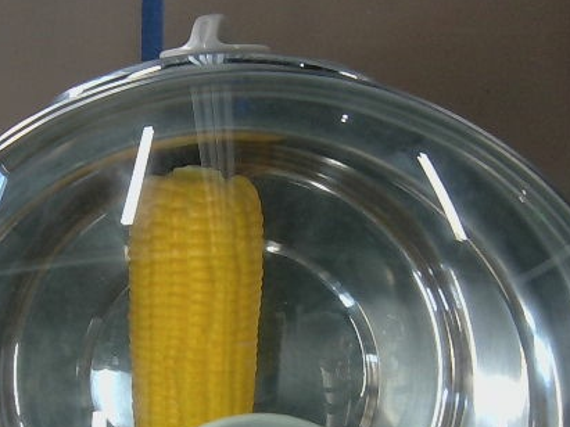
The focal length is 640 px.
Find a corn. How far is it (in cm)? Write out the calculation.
Position in the image: (196, 237)
Edge pixels: (131, 317), (257, 317)
Apparent size = 257 - 131 = 126 px
Real size ≈ 4.8 cm
Distance from the camera = focal length · real size / apparent size = 640 · 4.8 / 126 = 24.4 cm
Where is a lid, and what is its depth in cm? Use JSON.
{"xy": [426, 309], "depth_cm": 27.4}
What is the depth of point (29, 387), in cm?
30.2
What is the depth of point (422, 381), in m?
0.287
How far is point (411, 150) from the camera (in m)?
0.186
